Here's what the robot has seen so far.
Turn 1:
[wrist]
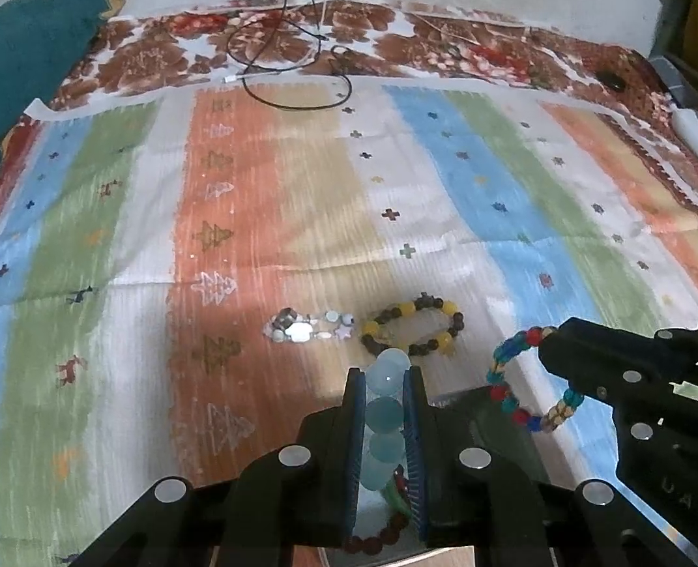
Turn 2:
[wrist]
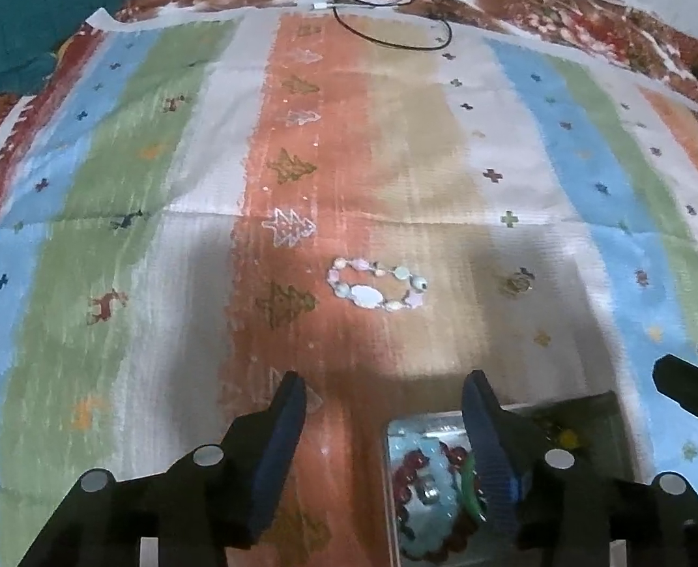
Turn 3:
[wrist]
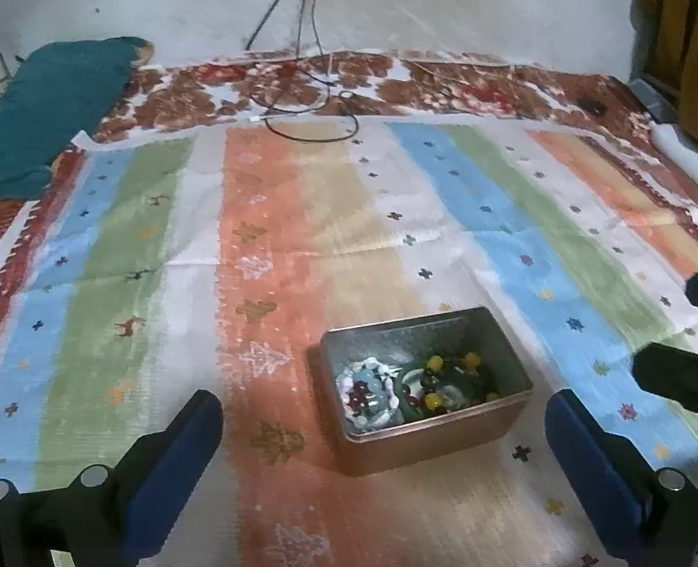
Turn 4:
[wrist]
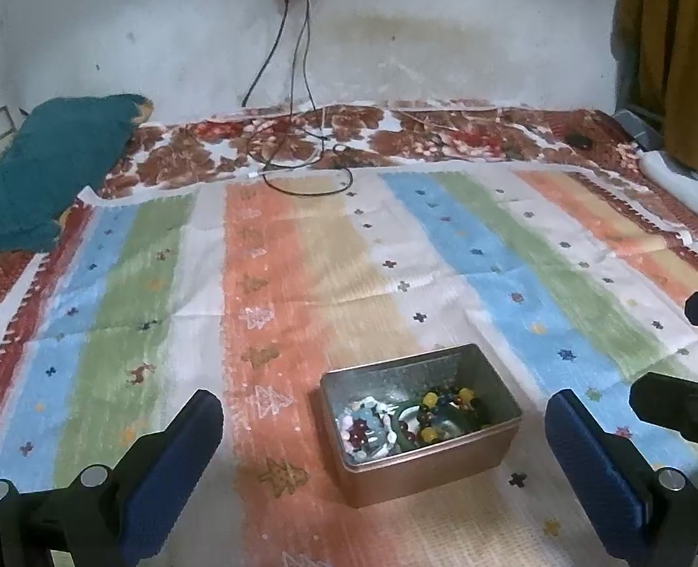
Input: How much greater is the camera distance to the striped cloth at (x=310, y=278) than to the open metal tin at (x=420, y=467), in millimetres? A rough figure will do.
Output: 270
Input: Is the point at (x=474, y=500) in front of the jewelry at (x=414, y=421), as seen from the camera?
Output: Yes.
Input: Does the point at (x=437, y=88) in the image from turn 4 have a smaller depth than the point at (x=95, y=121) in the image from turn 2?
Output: No.
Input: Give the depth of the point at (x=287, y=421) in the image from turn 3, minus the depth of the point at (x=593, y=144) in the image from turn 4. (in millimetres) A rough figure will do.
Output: -738
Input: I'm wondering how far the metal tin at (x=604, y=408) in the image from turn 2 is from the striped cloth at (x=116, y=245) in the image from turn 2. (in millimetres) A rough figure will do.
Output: 364
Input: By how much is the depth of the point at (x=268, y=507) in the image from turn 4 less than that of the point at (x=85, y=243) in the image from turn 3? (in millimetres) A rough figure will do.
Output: 189
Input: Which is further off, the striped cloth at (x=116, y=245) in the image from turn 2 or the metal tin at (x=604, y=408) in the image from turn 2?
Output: striped cloth
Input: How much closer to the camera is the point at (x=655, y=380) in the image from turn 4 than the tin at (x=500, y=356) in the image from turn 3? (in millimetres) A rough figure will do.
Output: 205
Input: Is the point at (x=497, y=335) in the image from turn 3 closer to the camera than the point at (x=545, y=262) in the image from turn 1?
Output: Yes.
